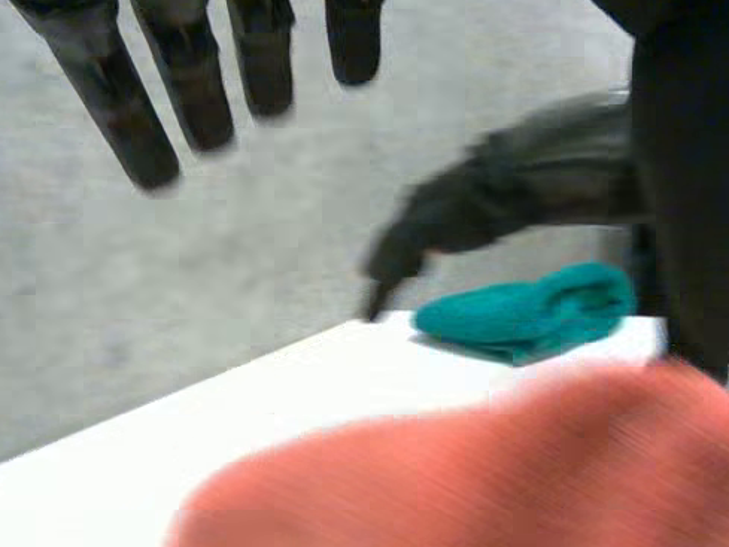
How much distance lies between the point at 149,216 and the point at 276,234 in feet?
0.632

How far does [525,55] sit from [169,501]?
1248mm

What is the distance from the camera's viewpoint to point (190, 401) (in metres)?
0.691

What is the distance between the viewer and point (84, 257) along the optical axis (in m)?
0.673

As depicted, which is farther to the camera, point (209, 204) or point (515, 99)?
point (515, 99)

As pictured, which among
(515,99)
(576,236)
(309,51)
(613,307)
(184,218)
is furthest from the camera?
(576,236)

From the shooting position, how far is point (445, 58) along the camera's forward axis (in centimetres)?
114.8

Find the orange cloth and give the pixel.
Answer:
[489, 534]

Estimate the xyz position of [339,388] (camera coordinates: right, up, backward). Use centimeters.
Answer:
(-2.8, -12.6, -63.5)

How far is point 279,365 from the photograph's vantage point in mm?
771

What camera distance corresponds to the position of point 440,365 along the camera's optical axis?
642 mm

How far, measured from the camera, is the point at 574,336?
0.613 meters

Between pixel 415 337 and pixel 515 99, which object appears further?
pixel 515 99

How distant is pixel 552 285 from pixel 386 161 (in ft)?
1.622

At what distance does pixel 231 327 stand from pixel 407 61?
23.20 inches

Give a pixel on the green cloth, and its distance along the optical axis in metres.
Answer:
[525, 310], 0.597 metres

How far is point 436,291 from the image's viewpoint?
3.676ft

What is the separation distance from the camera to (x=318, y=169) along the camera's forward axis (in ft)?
3.023

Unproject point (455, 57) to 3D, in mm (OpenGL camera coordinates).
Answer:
(180, 428, -1175)
